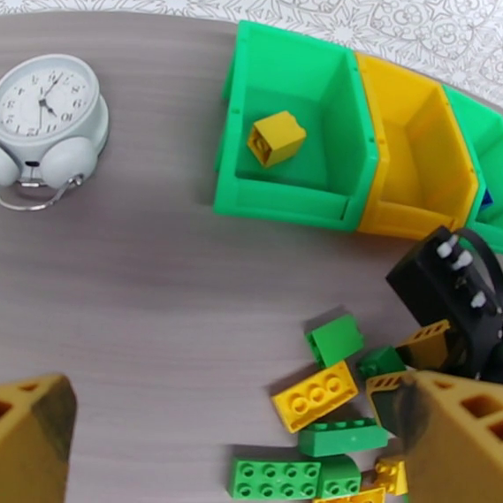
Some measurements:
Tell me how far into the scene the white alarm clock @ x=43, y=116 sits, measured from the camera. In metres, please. Its depth is about 0.265 metres.
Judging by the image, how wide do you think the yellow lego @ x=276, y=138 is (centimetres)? I'd estimate 4.9 centimetres.
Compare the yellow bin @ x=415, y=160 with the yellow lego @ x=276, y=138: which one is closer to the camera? It looks like the yellow lego is nearer.
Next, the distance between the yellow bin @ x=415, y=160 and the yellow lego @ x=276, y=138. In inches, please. That's roughly 7.5 inches.
